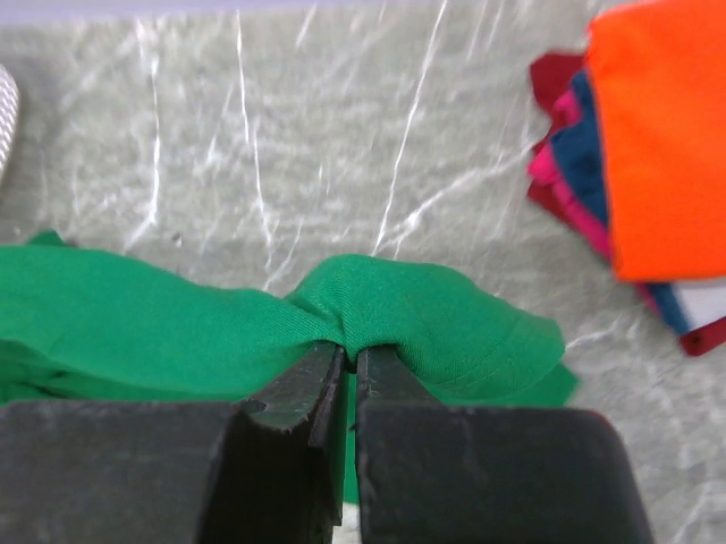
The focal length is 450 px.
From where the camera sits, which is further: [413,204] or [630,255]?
[413,204]

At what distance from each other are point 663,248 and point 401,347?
0.267 meters

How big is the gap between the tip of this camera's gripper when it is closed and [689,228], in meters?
0.267

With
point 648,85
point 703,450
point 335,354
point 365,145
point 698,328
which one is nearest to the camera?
point 335,354

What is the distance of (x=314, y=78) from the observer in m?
0.483

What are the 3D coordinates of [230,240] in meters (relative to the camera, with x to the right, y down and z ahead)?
(-0.138, -0.028, 0.436)

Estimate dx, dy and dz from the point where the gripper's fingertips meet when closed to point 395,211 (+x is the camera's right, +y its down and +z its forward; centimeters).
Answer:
(2.8, -7.5, 28.3)

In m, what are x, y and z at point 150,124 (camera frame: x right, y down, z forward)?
(-0.241, -0.159, 0.482)

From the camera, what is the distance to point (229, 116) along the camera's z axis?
0.477m

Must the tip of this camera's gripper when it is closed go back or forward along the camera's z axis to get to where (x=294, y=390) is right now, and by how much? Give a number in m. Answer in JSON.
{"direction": "back", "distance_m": 0.065}

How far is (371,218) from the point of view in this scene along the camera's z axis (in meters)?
0.432

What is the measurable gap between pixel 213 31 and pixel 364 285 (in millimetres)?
505

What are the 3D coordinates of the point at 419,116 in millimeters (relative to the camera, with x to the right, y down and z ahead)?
(49, -159, 460)

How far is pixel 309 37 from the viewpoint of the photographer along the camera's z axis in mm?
499

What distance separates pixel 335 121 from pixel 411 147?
0.086 meters

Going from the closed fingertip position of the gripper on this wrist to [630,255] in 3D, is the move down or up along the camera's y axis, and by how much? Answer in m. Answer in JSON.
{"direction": "up", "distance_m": 0.028}

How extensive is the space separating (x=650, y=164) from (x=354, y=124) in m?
0.275

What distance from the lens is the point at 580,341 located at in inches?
15.14

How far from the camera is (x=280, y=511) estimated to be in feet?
0.167

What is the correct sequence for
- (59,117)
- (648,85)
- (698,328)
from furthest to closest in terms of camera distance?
(59,117)
(698,328)
(648,85)

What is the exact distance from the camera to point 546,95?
43.7cm

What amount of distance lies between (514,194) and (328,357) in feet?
1.207

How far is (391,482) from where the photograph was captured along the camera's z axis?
0.030m

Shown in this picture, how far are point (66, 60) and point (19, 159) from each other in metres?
0.132

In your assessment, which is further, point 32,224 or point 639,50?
point 32,224

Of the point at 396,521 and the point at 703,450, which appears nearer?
the point at 396,521

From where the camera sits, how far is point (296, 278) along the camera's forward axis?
16.53 inches
